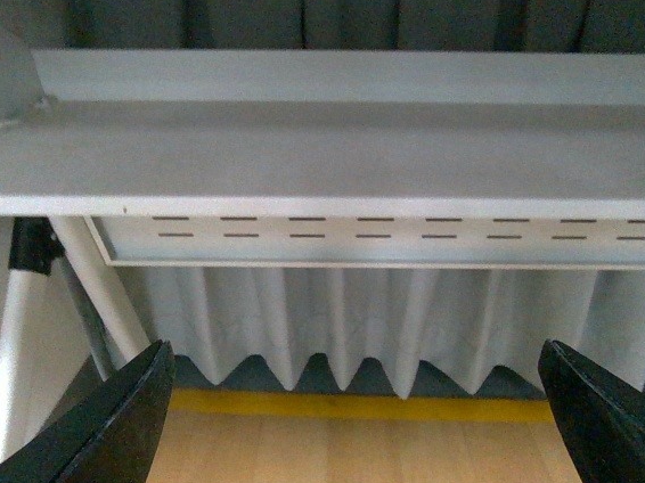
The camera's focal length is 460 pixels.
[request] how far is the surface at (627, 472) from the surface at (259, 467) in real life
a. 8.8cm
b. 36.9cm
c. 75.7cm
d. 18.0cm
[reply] c
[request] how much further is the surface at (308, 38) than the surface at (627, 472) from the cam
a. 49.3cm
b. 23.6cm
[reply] a
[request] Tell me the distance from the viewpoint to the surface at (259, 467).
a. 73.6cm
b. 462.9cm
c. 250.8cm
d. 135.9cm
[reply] a
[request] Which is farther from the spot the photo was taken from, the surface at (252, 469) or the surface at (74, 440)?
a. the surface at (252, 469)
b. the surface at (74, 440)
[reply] a
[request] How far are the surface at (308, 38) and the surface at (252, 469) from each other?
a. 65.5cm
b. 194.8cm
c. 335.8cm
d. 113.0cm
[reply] a
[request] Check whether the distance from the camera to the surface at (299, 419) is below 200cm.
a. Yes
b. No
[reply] a
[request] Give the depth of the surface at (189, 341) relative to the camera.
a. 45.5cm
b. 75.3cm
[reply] b
